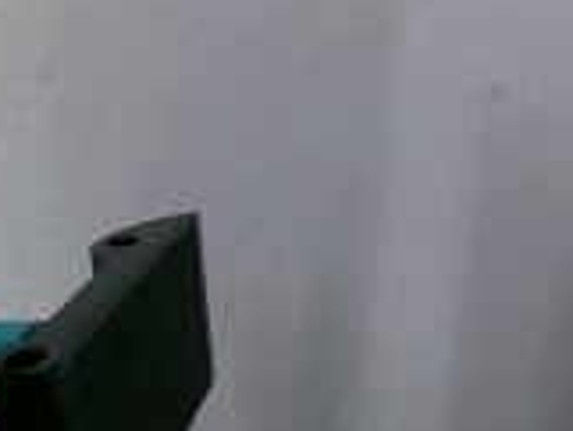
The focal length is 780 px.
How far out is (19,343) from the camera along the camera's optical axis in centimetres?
7.6

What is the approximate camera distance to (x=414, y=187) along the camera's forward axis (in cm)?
13.7

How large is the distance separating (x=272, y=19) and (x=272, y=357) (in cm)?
6.2

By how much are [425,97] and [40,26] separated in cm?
6.8

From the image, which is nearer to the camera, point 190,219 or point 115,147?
point 190,219

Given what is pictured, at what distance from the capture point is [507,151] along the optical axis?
13.2cm

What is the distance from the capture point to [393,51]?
133 mm

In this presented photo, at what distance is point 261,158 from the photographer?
14.1 centimetres

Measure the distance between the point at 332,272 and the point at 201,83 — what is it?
0.041 meters

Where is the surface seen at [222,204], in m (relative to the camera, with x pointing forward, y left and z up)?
(0.144, 0.011, 0.002)

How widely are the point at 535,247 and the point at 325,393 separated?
4.9cm

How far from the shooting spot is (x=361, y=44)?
0.134 meters

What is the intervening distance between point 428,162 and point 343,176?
15 mm

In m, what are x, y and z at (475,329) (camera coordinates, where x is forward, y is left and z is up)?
(0.140, -0.035, -0.021)

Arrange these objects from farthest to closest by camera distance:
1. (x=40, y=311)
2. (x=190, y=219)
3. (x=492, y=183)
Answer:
1. (x=40, y=311)
2. (x=492, y=183)
3. (x=190, y=219)

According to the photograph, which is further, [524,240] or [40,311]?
[40,311]

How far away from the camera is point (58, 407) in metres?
0.070

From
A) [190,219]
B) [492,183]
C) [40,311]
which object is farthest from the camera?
[40,311]

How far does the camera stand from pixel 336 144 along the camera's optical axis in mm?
138

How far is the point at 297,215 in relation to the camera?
14.2 cm

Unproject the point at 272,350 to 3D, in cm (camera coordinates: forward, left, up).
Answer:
(14.8, 0.2, -2.6)

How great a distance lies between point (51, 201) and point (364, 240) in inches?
2.27
